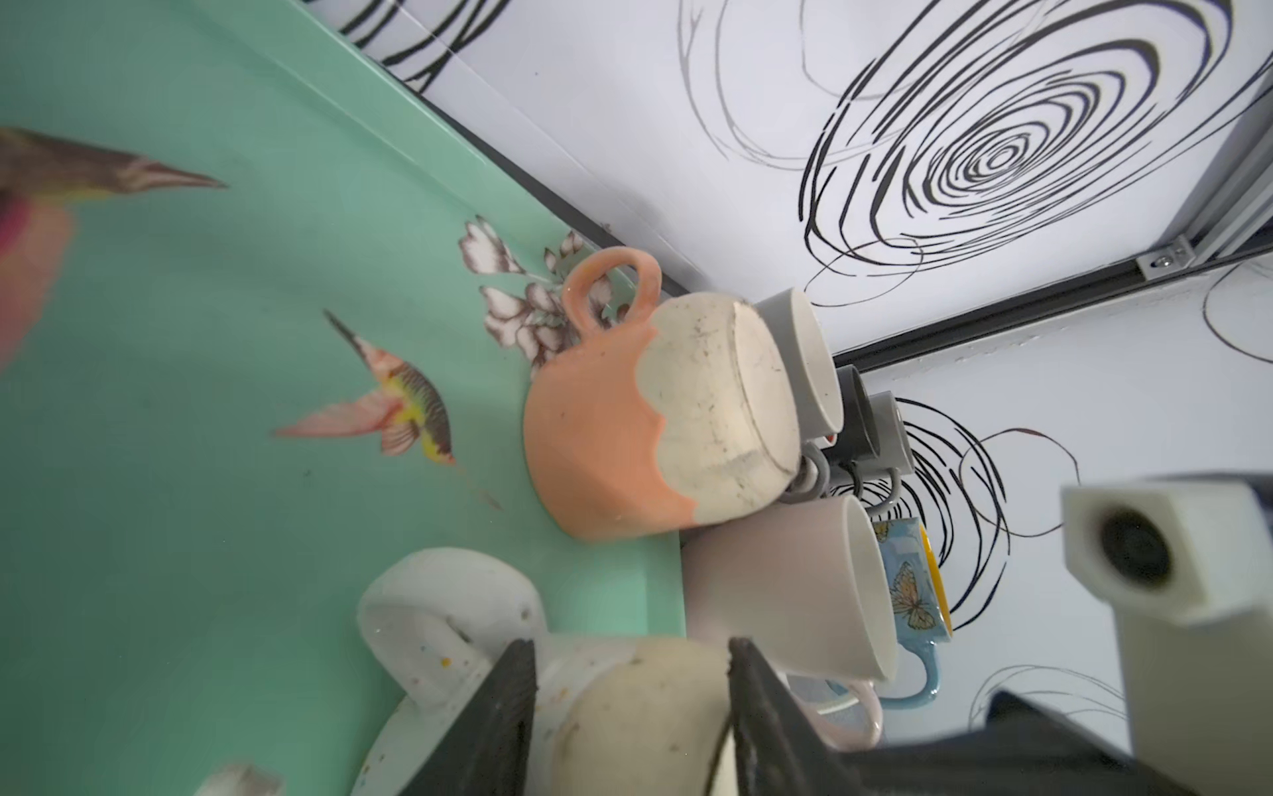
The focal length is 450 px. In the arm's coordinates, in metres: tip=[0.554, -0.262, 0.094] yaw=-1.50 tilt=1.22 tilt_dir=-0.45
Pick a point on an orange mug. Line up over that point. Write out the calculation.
Orange mug: pixel (599, 442)
Spot straight below the gripper: (632, 654)
Offset right in the picture ≈ 0.028 m (measured in the arm's xy plane; from this camera angle, the point appears left of the landing spot)
Offset up in the picture ≈ 0.065 m
Picture right, in the arm's axes = (cos(yaw), sin(yaw)) = (cos(-1.50), sin(-1.50)) = (0.071, -0.997)
Picture up, in the arm's axes = (-sin(yaw), cos(yaw)) = (0.997, 0.071)
Move = offset right · picture right + offset up · picture up = 0.028 · (0.071, -0.997) + 0.065 · (0.997, 0.071) = (0.067, -0.023) m
New position = tip + move = (0.554, -0.262) + (0.067, -0.023) = (0.621, -0.285) m
Distance to move = √(0.067² + (-0.023)²) = 0.071 m
Lined up before moving (within 0.02 m)? 0.071 ≥ 0.02, so no
